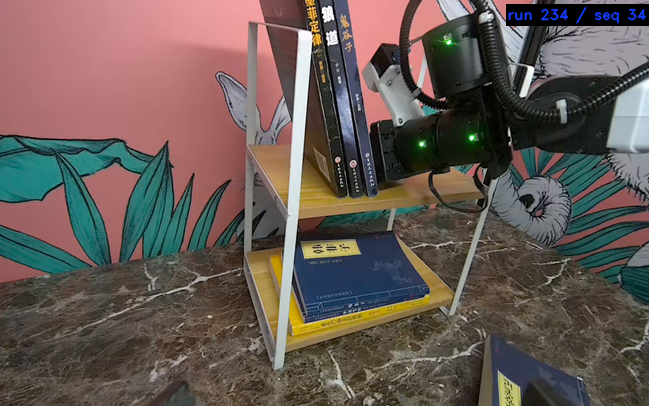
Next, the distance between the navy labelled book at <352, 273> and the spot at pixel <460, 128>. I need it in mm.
The distance is about 252 millimeters.
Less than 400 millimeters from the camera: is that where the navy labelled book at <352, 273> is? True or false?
false
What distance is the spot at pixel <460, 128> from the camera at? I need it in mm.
312 millimeters or so.
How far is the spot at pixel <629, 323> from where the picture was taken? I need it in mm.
It's roughly 548 millimeters from the lens.
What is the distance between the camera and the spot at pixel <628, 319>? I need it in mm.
It's about 555 millimeters away.
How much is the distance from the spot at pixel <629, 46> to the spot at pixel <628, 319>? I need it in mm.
About 515 millimeters apart.
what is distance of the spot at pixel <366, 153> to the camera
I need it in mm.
Close to 356 millimeters.
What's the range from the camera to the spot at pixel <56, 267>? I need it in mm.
That's 555 millimeters.
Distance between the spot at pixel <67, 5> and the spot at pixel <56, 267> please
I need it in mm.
Around 352 millimeters, point to point.
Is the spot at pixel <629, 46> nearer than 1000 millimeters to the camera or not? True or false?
true
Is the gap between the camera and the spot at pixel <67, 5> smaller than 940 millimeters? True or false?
true
